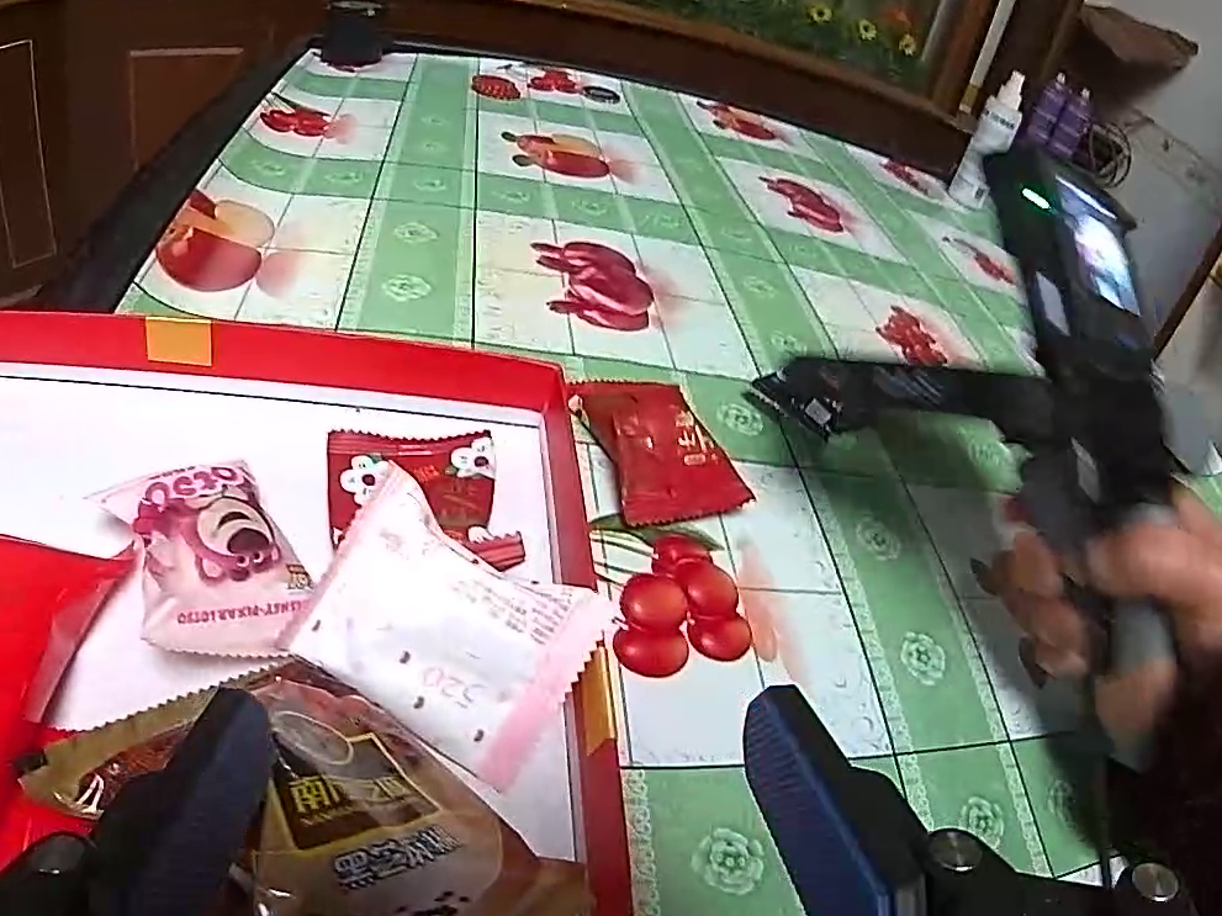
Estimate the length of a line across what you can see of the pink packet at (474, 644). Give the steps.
True size ≈ 6.6 cm
Endpoints: (336, 556), (562, 700)
Size in the image = sqrt((562 - 336)^2 + (700 - 556)^2) = 268 px
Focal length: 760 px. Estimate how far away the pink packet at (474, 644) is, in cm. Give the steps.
Depth = focal length * true size / size in the image = 760 * 6.6 / 268 = 18.7 cm
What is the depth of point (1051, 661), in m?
0.220
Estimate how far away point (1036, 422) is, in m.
0.188
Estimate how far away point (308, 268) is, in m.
0.352
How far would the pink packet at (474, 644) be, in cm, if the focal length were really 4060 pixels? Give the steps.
Depth = focal length * true size / size in the image = 4060 * 6.6 / 268 = 100.0 cm
